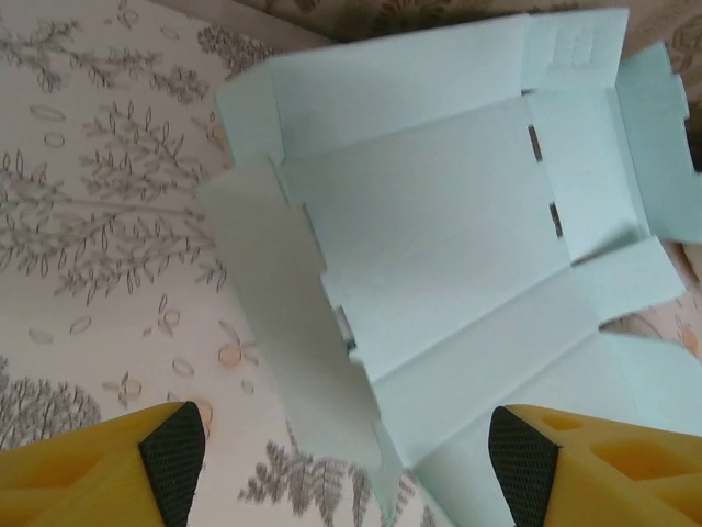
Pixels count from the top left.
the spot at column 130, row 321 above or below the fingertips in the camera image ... above
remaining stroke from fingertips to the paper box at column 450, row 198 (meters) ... 0.14
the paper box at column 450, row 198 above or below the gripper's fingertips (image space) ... above
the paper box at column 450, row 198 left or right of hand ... right
